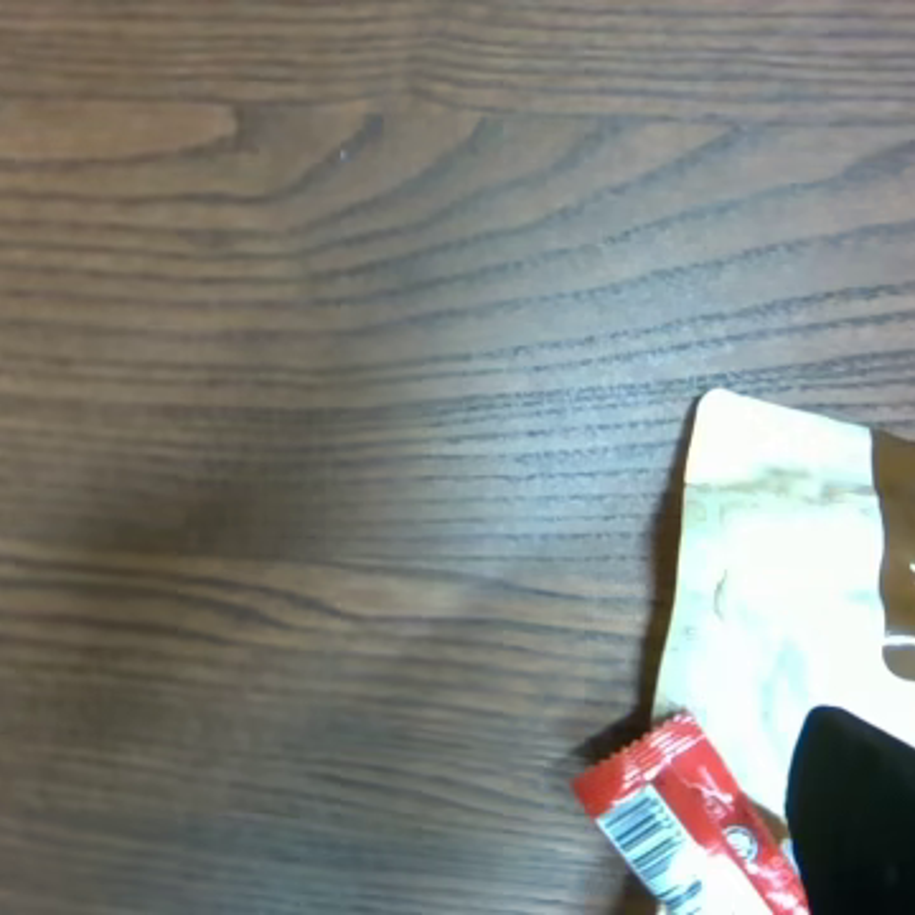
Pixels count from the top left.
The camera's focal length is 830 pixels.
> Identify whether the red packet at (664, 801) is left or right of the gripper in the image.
right
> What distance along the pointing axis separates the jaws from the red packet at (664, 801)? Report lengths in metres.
0.068 metres
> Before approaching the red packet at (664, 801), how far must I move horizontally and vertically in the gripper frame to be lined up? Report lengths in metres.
0.076 metres to the right, 0.085 metres down
